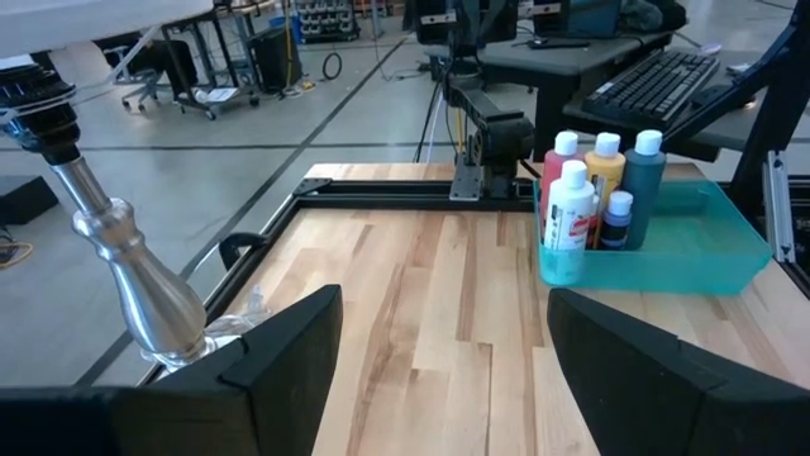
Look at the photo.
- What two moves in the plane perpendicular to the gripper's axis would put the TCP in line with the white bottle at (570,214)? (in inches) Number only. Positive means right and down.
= [6.8, 3.4]
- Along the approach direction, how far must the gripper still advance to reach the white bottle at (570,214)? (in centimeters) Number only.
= 35.2
